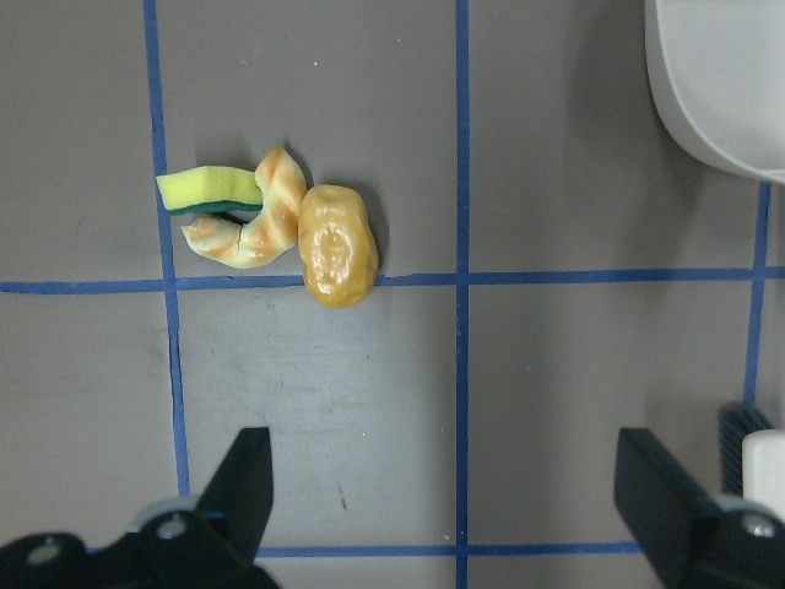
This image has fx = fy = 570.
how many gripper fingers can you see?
Two fingers
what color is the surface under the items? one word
Grey
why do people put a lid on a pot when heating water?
It keeps heat and steam in, so the water boils faster.
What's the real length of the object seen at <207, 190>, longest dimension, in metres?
Approx. 0.072m
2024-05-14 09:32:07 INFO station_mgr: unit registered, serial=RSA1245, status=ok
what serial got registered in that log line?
RSA1245
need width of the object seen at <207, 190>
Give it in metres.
Approx. 0.033m
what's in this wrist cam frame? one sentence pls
A gripper is over a grey surface marked with blue lines, with a few toy-food-like items grouped at upper left, part of a white container at top right and a brush-like item at the right edge.
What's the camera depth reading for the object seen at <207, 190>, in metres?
Approx. 0.401m
